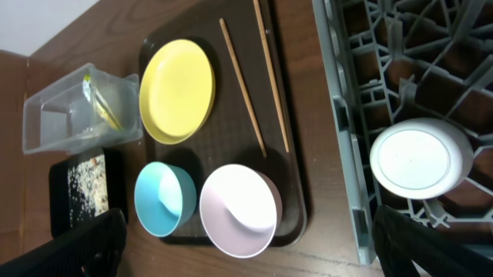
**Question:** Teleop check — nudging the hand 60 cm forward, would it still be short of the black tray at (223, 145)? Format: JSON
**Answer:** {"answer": false}

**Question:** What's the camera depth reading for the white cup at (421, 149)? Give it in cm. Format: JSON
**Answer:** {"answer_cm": 17.5}

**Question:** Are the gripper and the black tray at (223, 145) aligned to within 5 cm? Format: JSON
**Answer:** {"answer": false}

